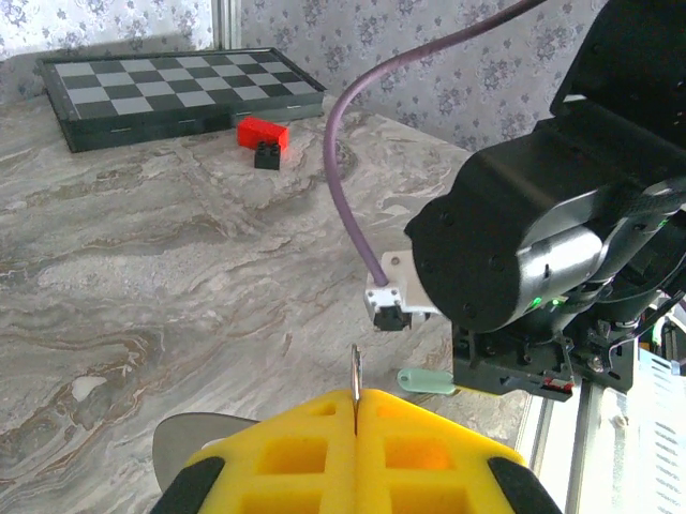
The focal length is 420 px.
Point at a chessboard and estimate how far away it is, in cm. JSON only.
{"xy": [110, 101], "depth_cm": 51.2}
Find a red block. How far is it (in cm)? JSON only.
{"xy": [253, 131], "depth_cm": 54.6}
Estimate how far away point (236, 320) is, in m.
0.361
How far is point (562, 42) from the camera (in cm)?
59.9
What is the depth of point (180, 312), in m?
0.358
